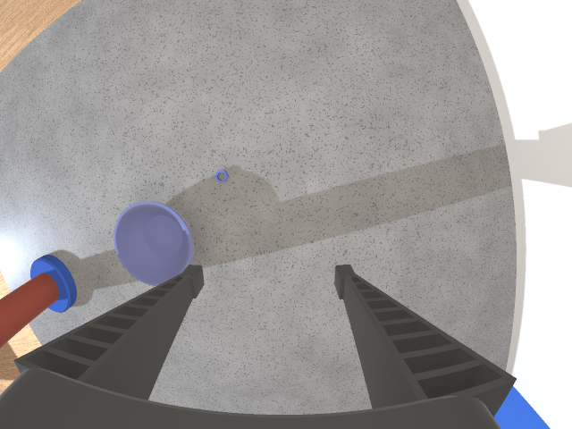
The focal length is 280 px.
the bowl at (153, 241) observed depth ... 12.1 inches.
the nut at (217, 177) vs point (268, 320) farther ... Point (268, 320).
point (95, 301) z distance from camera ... 13.0 inches.
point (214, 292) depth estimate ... 13.0 inches.
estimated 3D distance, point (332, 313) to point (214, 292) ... 6.0 inches.
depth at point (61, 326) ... 13.4 inches.
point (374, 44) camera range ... 10.7 inches.
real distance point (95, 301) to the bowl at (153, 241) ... 6.0 inches.
